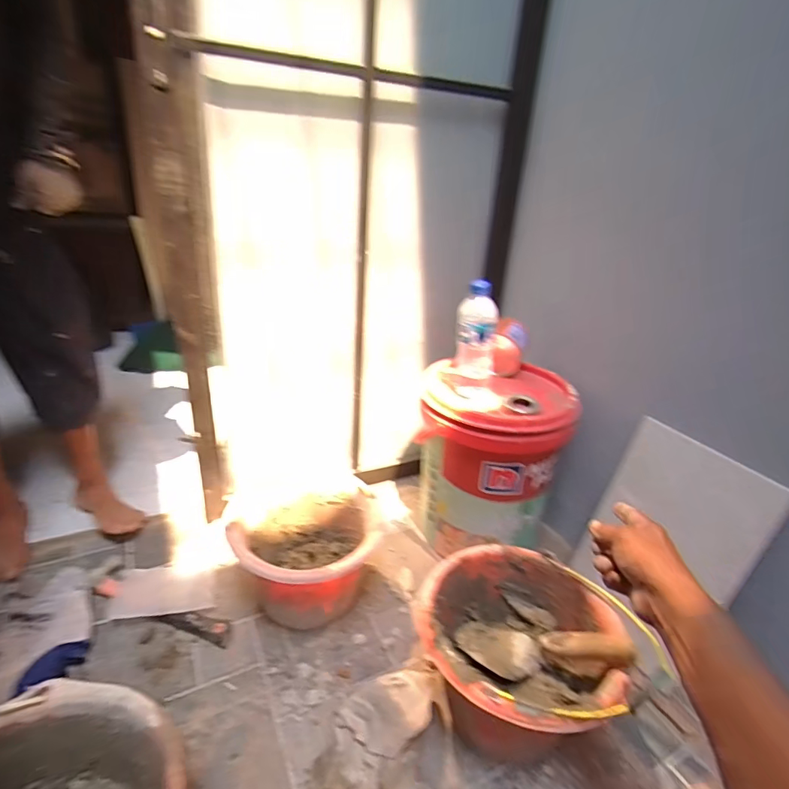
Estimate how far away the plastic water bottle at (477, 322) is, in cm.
89.3
